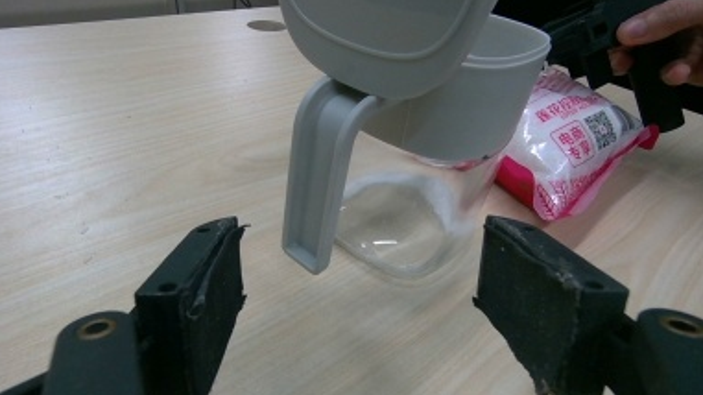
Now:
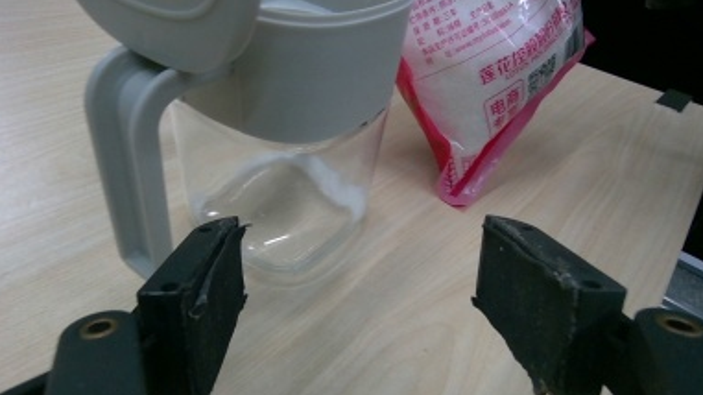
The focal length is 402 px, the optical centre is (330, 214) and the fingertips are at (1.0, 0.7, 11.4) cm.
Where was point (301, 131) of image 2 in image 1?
[449, 150]
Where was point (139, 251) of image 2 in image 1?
[297, 243]
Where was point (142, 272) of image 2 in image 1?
[303, 261]
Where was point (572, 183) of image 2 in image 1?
[671, 218]
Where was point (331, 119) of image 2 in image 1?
[473, 142]
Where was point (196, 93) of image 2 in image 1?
[369, 114]
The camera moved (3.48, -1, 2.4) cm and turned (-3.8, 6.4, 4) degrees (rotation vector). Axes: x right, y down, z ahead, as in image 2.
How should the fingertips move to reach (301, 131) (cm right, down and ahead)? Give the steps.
In image 1: (449, 150)
Lens distortion: small
Corrected for the turn = (449, 150) rotated by (3.8, -6.4, -4) degrees = (397, 118)
Shift in x = 397 - 301 = 96 px
Pixels from centre = 397 - 330 = 67 px
Depth = (focal length * move right - pixels from centre * move ahead) / shift = (402 * 3.48 - 67 * 2.4) / 96 = (1398.96 - 160.8) / 96 = 1238.16 / 96 = 12.9 cm
Right of the camera = (x - centre x) * depth / focal length = (301 - 330) * 12.9 / 402 = -0.9 cm
Down from the camera = (y - centre y) * depth / focal length = (131 - 214) * 12.9 / 402 = -2.7 cm
From the fingertips = (right, down, depth) - fingertips = (-0.9, -2.7, 12.9) - (1.0, 0.7, 11.4) = (-1.9, -3.4, 1.5) cm
Between the fingers? no
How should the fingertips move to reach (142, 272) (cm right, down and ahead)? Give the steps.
In image 1: (303, 261)
Lens distortion: small
Corrected for the turn = (303, 261) rotated by (3.8, -6.4, -4) degrees = (260, 238)
Shift in x = 260 - 142 = 118 px
Pixels from centre = 260 - 330 = -70 px
Depth = (focal length * move right - pixels from centre * move ahead) / shift = (402 * 3.48 - (-70) * 2.4) / 118 = (1398.96 - (-168)) / 118 = 1566.96 / 118 = 13.3 cm
Right of the camera = (x - centre x) * depth / focal length = (142 - 330) * 13.3 / 402 = -6.2 cm
Down from the camera = (y - centre y) * depth / focal length = (272 - 214) * 13.3 / 402 = 1.9 cm
From the fingertips = (right, down, depth) - fingertips = (-6.2, 1.9, 13.3) - (1.0, 0.7, 11.4) = (-7.2, 1.2, 1.9) cm
Between the fingers? no
